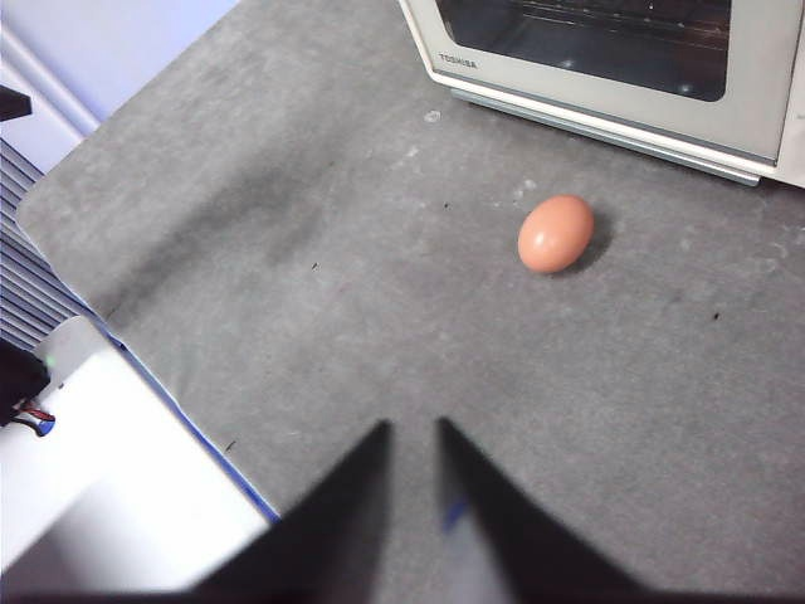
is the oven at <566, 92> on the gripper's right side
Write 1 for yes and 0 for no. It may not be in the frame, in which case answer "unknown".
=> 1
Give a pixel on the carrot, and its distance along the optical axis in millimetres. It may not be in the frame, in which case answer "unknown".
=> unknown
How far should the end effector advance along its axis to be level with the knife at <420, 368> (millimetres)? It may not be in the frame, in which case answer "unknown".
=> unknown
